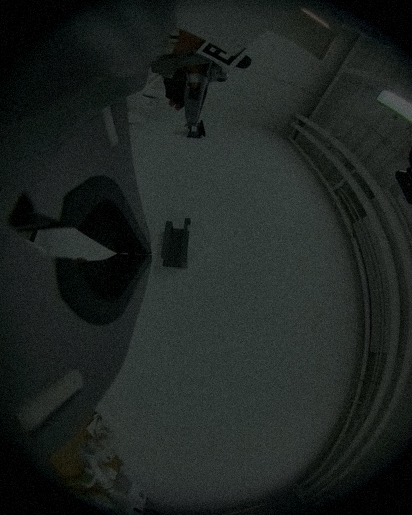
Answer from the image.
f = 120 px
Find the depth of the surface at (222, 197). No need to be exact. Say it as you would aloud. Sixty-seven centimetres.
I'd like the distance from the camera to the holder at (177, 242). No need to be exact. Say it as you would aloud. Fifty-six centimetres.
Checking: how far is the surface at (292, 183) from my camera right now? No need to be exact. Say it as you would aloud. Eighty-nine centimetres.
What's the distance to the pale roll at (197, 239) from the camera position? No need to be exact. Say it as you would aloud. Fifty-seven centimetres.
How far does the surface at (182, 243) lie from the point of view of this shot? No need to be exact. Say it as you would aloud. Forty-five centimetres.
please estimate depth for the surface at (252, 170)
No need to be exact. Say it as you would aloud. Eighty-three centimetres.
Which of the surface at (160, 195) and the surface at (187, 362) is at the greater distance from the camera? The surface at (160, 195).
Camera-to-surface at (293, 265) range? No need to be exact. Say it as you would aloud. Sixty centimetres.
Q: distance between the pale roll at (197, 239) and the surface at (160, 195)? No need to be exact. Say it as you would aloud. Thirty-five centimetres.
